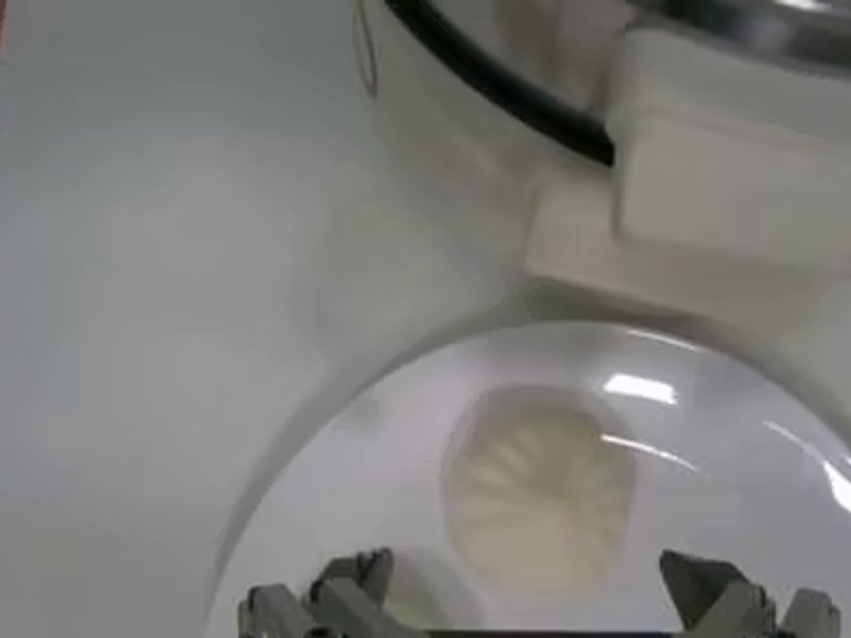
**For a two-finger grasp, how wide is the pleated baozi located at (542, 495), in mm? Use a full sentence.**
Width-wise, the pleated baozi located at (542, 495) comes in at 85mm.

**What distance separates the plate located at (776, 538) from the pleated baozi located at (542, 495), in mm? Use a full sentence.**
A string stretched from the plate located at (776, 538) to the pleated baozi located at (542, 495) would measure 108mm.

